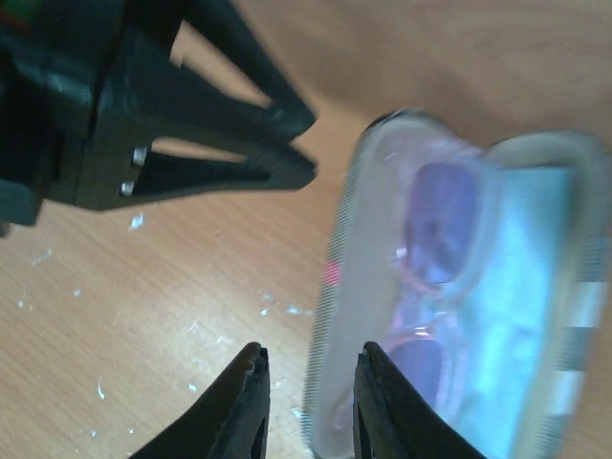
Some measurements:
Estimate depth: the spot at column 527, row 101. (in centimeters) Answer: 17.3 cm
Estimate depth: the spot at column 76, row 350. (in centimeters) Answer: 25.7 cm
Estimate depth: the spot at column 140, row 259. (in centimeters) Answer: 23.8 cm
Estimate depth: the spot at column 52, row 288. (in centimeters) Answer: 26.0 cm
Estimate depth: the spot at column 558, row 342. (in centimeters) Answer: 13.5 cm
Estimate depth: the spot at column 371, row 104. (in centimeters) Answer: 19.3 cm
